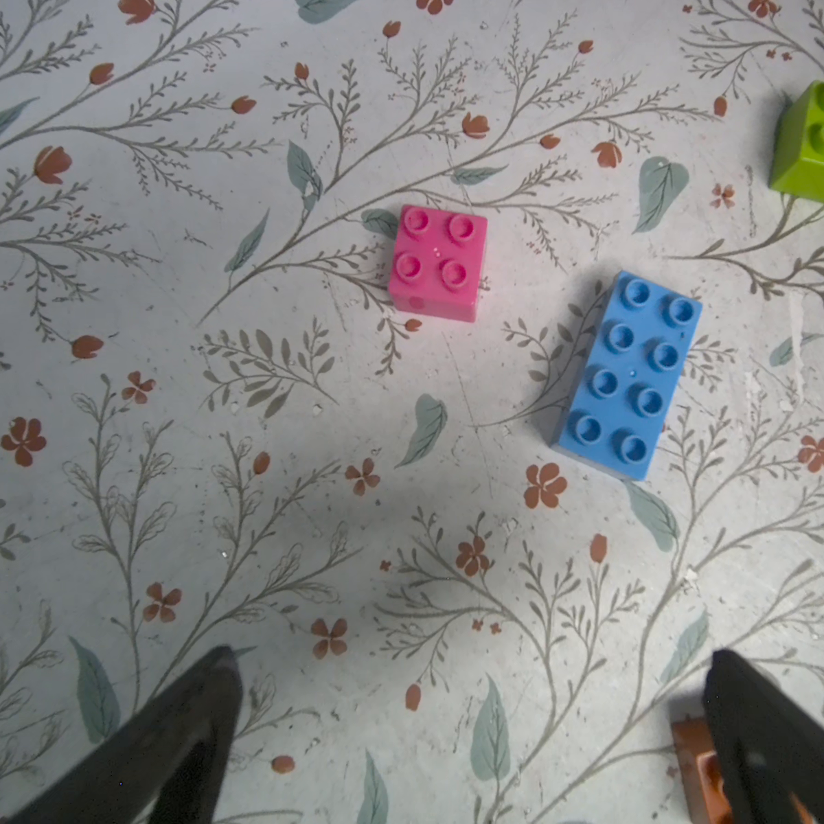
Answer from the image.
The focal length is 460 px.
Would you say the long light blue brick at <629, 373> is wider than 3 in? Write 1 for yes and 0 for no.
0
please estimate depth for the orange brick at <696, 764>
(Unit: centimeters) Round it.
Maybe 15 cm.
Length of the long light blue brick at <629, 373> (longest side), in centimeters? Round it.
Around 6 cm, longest side.
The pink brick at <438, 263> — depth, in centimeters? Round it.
Roughly 16 cm.
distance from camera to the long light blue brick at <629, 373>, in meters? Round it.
It's 0.16 m away.
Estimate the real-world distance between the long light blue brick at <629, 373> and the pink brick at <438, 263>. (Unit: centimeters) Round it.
I get 8 cm.
